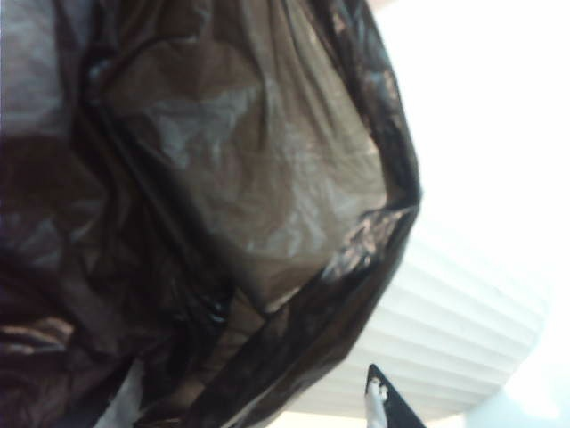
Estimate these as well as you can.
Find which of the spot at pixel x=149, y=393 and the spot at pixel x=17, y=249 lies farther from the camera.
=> The spot at pixel x=149, y=393.
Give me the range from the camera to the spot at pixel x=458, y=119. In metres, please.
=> 0.322 m.
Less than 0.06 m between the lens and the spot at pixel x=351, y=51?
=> No.
